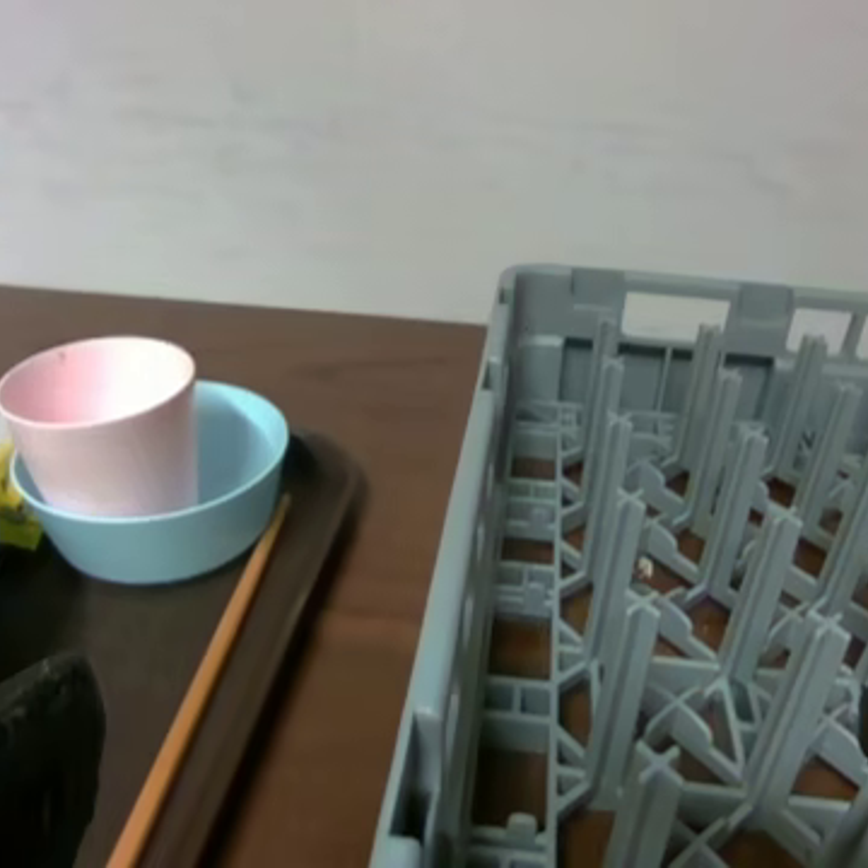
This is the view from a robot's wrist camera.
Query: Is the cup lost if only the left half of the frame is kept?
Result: no
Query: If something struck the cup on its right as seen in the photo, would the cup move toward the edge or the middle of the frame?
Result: the edge
